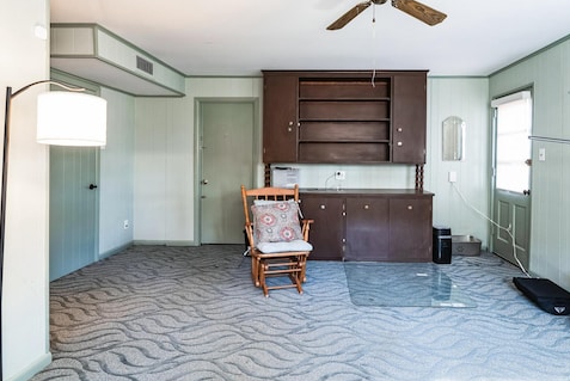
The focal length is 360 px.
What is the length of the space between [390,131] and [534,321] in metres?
2.62

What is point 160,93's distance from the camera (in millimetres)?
4946

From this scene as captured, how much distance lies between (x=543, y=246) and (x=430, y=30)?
8.13ft

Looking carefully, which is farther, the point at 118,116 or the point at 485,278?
the point at 118,116

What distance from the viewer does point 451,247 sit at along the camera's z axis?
4.27m

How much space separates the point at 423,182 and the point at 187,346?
363cm

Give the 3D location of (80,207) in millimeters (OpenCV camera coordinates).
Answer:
(-2289, 175, 4355)

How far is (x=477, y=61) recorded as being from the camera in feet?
13.0

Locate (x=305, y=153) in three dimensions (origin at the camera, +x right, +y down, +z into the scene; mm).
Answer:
(290, -508, 4855)

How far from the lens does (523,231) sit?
3.93 metres

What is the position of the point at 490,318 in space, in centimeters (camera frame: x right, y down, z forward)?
(164, 101, 280)

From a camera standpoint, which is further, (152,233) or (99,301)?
(152,233)

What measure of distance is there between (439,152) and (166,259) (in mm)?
3841

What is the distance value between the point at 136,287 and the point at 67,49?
2257mm

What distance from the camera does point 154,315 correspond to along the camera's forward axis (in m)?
3.06

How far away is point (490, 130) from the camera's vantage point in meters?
4.65

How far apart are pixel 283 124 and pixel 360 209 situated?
145 centimetres

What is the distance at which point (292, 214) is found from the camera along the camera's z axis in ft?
12.4

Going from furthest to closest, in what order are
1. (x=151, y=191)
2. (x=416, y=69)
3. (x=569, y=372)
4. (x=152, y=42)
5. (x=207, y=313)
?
(x=151, y=191), (x=416, y=69), (x=152, y=42), (x=207, y=313), (x=569, y=372)

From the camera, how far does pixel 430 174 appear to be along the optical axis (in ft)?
16.0

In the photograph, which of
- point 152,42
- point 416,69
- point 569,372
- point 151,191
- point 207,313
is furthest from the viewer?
point 151,191

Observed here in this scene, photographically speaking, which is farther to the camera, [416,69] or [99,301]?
[416,69]

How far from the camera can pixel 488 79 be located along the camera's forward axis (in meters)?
4.64
